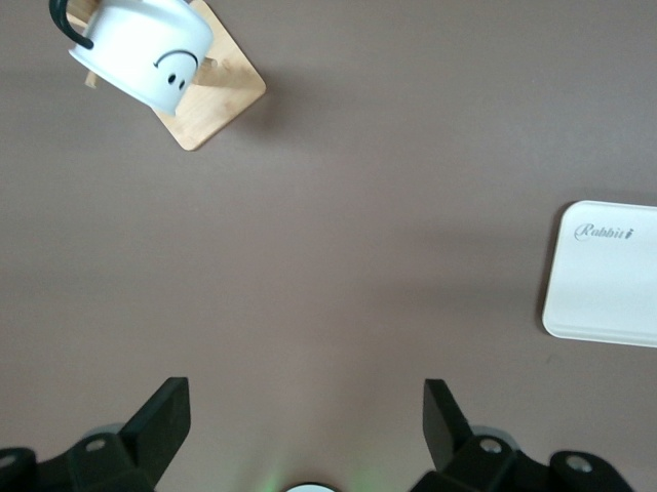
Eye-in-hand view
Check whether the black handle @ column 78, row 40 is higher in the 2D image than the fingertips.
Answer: Yes.
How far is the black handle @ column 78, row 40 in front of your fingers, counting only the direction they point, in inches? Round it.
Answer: 6 in in the pointing direction.
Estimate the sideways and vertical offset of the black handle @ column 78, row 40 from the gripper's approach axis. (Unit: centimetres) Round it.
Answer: The gripper should go 19 cm to the left and 21 cm up.
